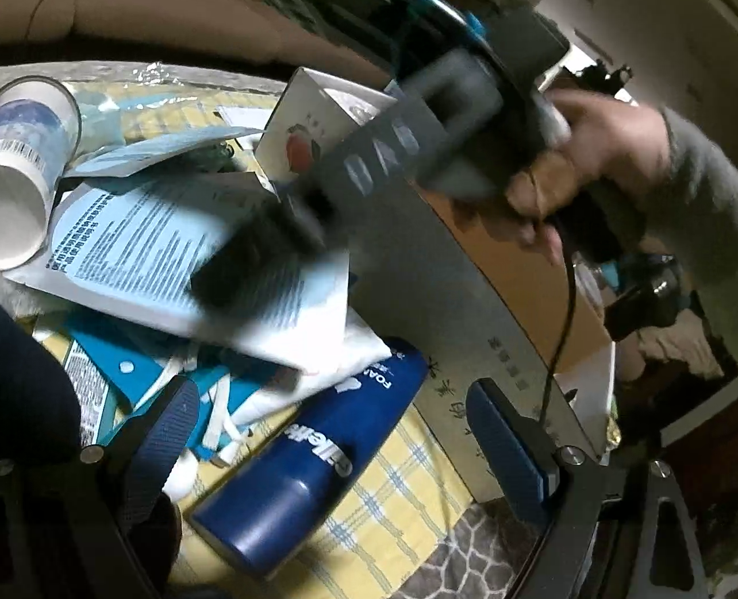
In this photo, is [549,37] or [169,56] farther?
[169,56]

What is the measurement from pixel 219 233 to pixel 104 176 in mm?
93

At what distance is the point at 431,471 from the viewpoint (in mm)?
243

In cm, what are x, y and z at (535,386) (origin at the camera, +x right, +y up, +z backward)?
(10.8, -5.6, -20.6)

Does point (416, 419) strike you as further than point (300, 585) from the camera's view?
Yes

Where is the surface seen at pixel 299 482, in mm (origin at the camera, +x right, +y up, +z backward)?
(-29, -81, -140)

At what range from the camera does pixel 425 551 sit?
19.9cm

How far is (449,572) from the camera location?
0.650 feet

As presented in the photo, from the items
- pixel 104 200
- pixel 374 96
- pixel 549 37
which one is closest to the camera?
pixel 549 37

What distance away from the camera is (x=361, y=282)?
0.920 ft

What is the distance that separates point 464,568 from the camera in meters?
0.206

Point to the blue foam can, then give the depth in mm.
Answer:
[312, 448], 156 mm

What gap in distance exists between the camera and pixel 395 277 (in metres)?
0.259

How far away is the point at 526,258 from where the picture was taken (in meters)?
0.430

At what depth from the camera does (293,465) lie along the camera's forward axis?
0.479ft

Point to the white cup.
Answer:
(10, 172)

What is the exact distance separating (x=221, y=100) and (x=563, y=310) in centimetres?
51.1

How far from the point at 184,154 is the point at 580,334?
0.467m

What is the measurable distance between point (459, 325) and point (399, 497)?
12.4 cm
